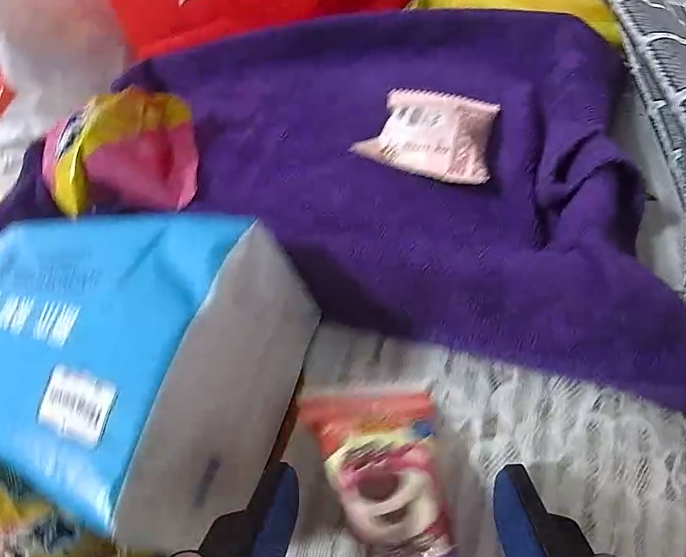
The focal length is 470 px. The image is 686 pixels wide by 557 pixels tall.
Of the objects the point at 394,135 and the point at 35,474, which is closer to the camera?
the point at 35,474

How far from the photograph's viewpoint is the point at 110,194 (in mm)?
224

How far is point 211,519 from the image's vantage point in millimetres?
110

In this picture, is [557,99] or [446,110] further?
[446,110]

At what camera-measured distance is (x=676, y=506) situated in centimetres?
9.3

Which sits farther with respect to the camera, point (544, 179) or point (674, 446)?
point (544, 179)

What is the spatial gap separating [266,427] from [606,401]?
103mm

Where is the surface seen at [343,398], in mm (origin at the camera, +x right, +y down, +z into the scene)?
(0, 36, 138)

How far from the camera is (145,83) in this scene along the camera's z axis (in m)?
0.338

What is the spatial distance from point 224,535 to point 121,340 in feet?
0.171

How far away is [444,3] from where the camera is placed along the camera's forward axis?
0.263 metres

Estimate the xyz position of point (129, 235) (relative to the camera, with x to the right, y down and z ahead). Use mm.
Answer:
(-63, -15, 129)

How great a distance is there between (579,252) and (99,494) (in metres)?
0.129

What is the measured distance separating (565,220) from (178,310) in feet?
0.353

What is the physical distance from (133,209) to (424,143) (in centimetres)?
15.2

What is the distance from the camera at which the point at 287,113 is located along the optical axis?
10.68 inches

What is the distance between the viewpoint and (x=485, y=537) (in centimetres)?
10.6

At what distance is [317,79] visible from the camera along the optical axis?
0.289 m

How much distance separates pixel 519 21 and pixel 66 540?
0.314 meters

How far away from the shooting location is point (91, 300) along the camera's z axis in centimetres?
11.6

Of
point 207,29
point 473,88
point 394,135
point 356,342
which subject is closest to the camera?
point 356,342

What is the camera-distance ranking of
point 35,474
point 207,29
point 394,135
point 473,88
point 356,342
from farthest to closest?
point 207,29, point 473,88, point 394,135, point 356,342, point 35,474

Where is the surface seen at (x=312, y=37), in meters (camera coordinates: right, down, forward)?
(-0.024, -0.165, 0.292)
